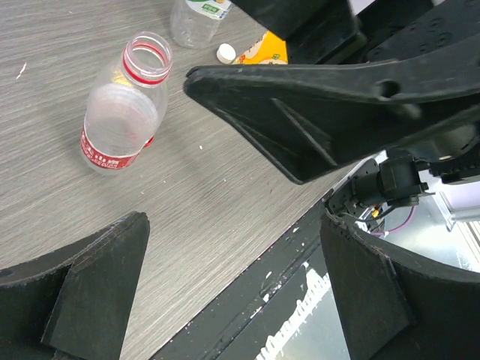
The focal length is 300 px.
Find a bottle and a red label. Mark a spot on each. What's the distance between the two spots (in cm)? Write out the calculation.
Bottle: pixel (127, 101), depth ~ 21.6 cm
Red label: pixel (102, 160), depth ~ 30.8 cm
Difference in the image plane ~ 7.2 cm
Depth difference = 30.8 - 21.6 = 9.2 cm
Total distance = sqrt(difference in the image plane**2 + depth difference**2) = sqrt(7.2**2 + 9.2**2) = 11.7 cm
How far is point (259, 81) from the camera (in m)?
0.117
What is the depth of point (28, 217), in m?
0.320
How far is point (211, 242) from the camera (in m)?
0.422
